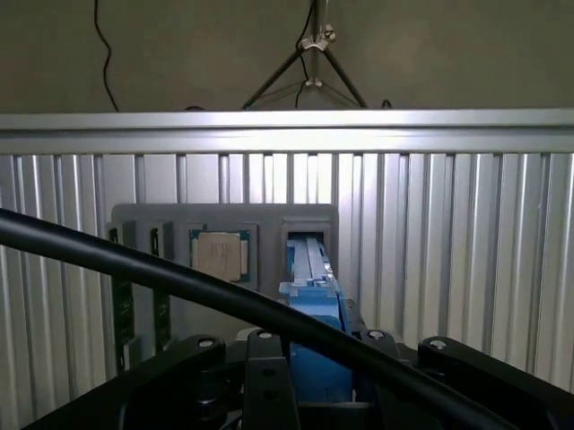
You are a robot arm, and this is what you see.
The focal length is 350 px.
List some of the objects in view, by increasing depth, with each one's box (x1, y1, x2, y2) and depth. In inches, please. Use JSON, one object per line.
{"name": "green RAM module", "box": [109, 228, 135, 374], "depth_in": 12.4}
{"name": "green RAM module", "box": [150, 228, 171, 354], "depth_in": 12.6}
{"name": "black metal tripod", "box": [242, 0, 368, 109], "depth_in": 28.7}

